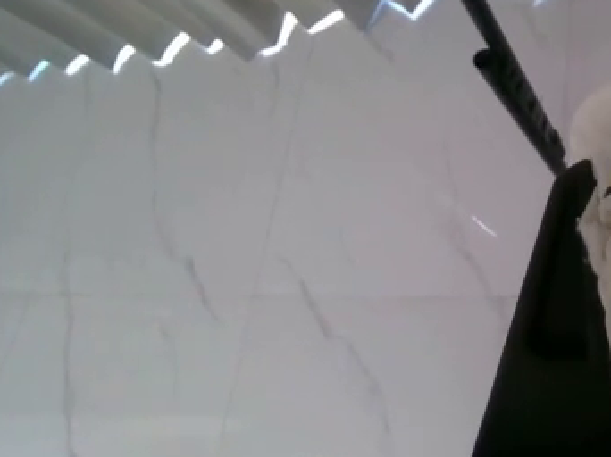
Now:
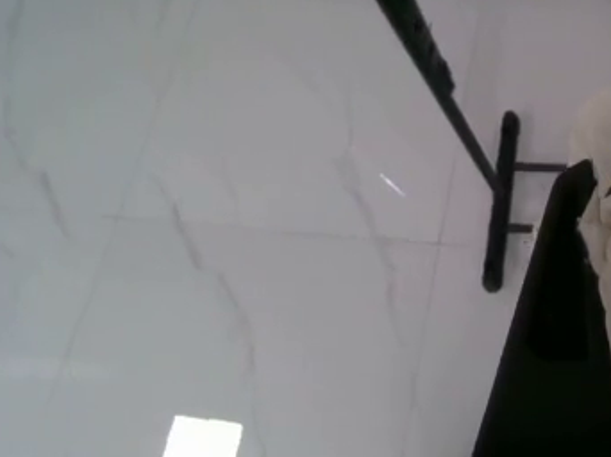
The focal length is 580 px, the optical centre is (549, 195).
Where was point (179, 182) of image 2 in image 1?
[304, 259]
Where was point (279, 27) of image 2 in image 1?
[379, 101]
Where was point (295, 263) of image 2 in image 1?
[417, 328]
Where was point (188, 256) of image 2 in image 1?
[318, 329]
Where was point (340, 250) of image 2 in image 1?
[458, 313]
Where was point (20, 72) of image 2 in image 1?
[162, 170]
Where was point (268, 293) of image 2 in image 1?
[395, 360]
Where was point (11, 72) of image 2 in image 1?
[155, 171]
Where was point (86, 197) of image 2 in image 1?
[225, 279]
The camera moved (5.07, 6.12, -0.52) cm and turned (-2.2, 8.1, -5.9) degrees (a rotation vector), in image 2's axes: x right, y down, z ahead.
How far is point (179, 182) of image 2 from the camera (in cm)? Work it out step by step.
Same point in image 1: (304, 259)
Lens distortion: small
With the camera's turn undone = (304, 259) rotated by (2.2, -8.1, 5.9) degrees = (197, 209)
Parallax in y = 209 − 182 = 27 px
Pixels from centre = 209 − 195 = 14 px
Depth = (focal length × move down − pixels from centre × move ahead) ÷ parallax = (580 × 6.12 − 14 × (-0.52)) ÷ 27 = (3549.6 − (-7.28)) ÷ 27 = 3556.88 ÷ 27 = 131.7 cm
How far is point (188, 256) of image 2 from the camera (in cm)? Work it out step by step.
Same point in image 1: (318, 329)
Lens distortion: small
With the camera's turn undone = (318, 329) rotated by (2.2, -8.1, 5.9) degrees = (206, 284)
Parallax in y = 284 − 256 = 28 px
Pixels from centre = 284 − 195 = 89 px
Depth = (focal length × move down − pixels from centre × move ahead) ÷ parallax = (580 × 6.12 − 89 × (-0.52)) ÷ 28 = (3549.6 − (-46.28)) ÷ 28 = 3595.88 ÷ 28 = 128.4 cm
